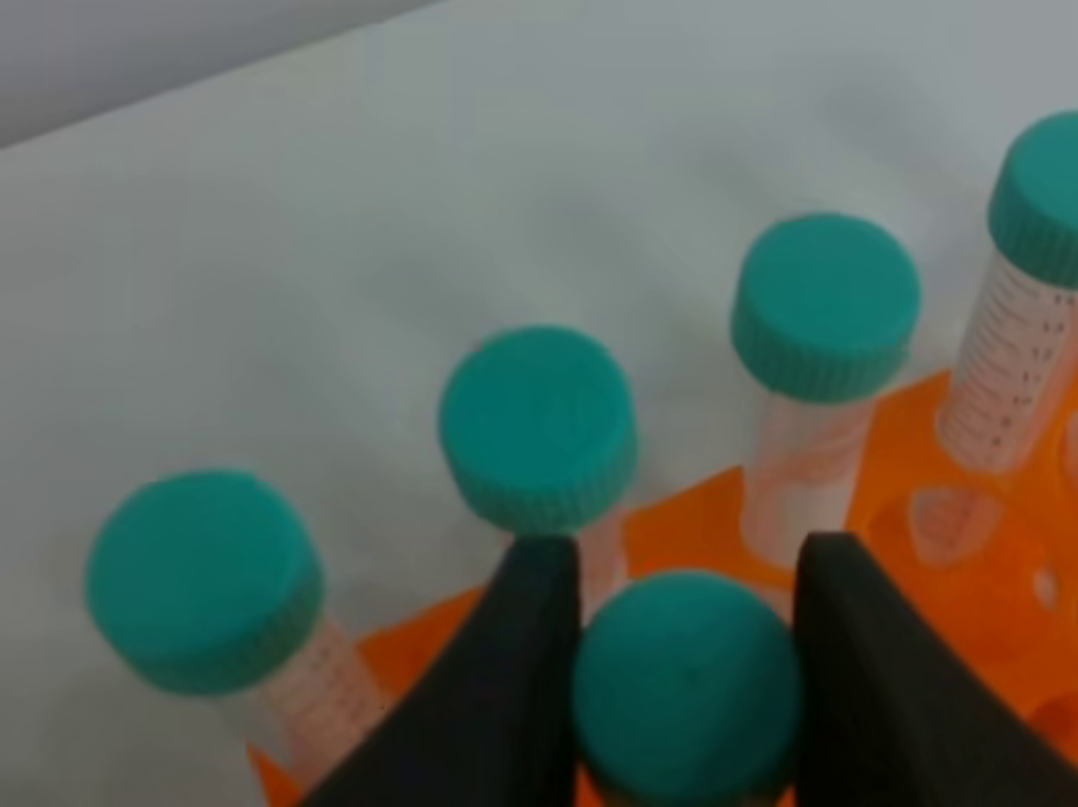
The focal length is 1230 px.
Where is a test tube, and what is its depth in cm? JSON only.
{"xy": [684, 690], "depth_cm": 10.3}
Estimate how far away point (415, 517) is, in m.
0.239
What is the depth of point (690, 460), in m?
0.246
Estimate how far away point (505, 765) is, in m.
0.082
